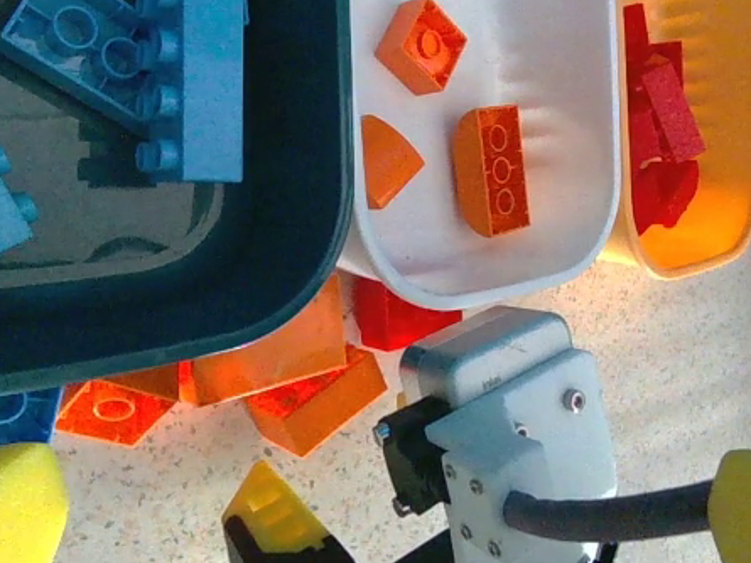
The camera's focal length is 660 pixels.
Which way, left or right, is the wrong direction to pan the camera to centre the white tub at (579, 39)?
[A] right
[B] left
B
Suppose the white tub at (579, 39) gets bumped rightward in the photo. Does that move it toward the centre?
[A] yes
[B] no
B
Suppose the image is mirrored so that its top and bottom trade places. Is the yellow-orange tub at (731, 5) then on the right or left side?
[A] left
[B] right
B
